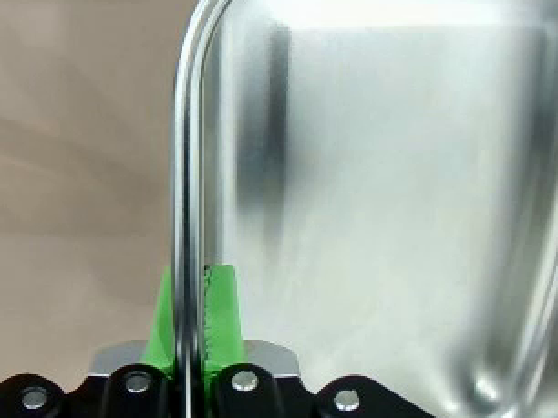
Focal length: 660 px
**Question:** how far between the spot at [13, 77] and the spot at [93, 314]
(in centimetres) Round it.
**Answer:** Measured point to point, the spot at [13, 77] and the spot at [93, 314] are 15 cm apart.

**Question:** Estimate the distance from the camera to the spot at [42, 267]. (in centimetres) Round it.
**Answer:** In camera coordinates, the spot at [42, 267] has a depth of 37 cm.

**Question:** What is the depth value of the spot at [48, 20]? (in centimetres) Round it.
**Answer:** The spot at [48, 20] has a depth from the camera of 33 cm.

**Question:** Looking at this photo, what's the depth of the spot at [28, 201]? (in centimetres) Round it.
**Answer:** The photo places the spot at [28, 201] at a depth of 36 cm.

